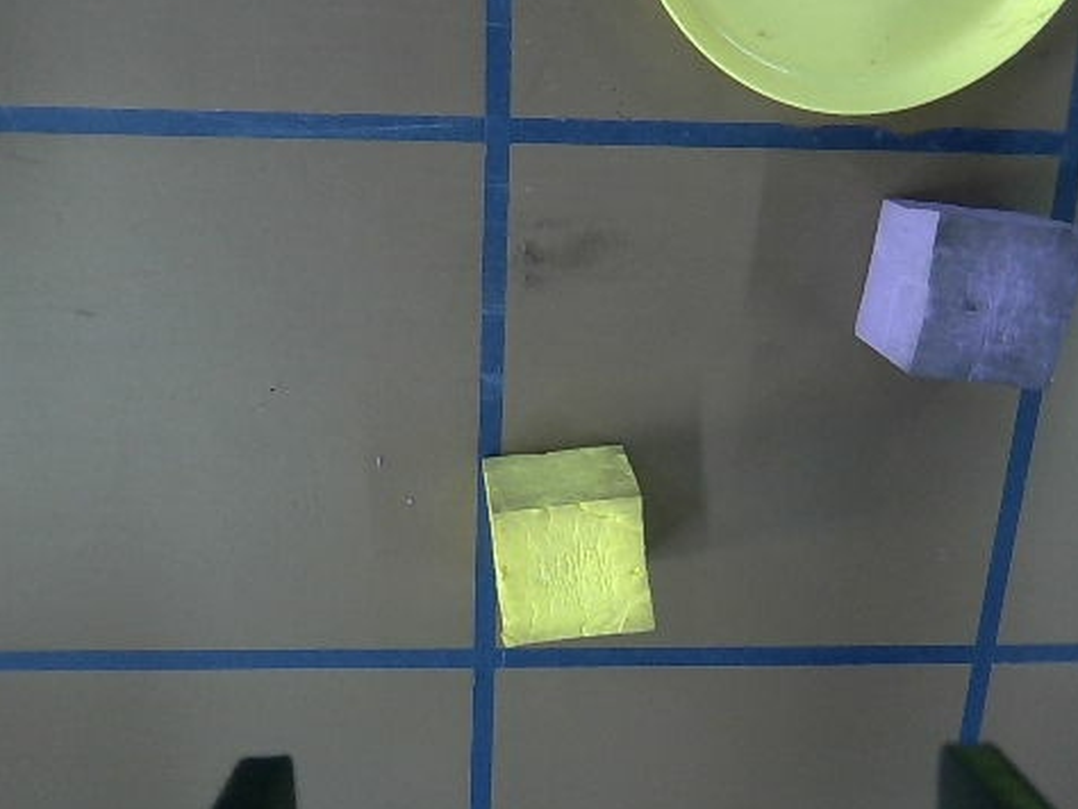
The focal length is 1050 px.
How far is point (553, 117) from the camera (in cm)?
41.6
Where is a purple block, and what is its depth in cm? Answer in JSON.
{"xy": [972, 292], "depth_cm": 38.5}
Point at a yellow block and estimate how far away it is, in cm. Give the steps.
Pixel: (571, 546)
Endpoints: (560, 451), (578, 639)
Span in the image = sqrt((578 - 560)**2 + (639 - 451)**2) = 189 px
Physical span ~ 7.8 cm
Depth = focal length * physical span / span in the image = 1050 * 7.8 / 189 = 43.3 cm
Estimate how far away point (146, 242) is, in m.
0.42
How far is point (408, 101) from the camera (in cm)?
41.1
